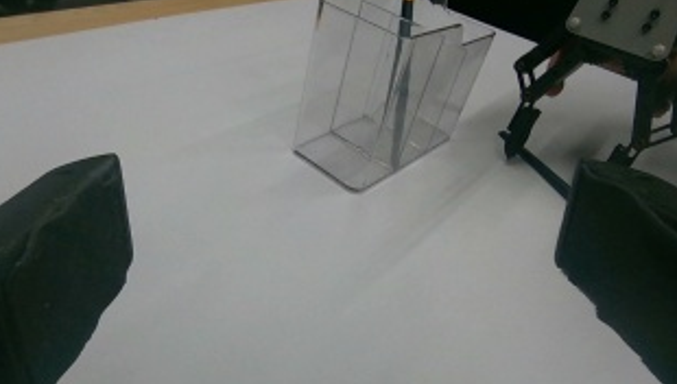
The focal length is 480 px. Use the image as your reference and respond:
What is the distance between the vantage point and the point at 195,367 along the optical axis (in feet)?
0.608

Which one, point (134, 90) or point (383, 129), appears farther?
point (134, 90)

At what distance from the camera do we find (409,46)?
24.3 centimetres

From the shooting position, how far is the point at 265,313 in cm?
21.4

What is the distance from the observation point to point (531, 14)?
1.031 meters

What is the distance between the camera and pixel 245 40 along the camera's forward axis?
0.460 meters

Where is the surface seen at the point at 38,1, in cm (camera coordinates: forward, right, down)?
(173.5, -114.5, -72.9)

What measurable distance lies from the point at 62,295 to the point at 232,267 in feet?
0.539

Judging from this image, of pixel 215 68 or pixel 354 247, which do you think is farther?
pixel 215 68

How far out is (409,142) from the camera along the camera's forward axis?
1.028 feet

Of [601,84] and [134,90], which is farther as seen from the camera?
[601,84]

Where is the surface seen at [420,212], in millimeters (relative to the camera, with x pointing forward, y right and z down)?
(300, 51, 13)

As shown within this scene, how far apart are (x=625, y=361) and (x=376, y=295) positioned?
4.97 inches

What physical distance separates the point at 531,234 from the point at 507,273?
0.157 feet

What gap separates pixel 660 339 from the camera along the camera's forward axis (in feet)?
0.242

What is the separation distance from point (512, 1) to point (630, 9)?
2.778 ft

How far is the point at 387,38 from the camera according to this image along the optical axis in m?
0.244
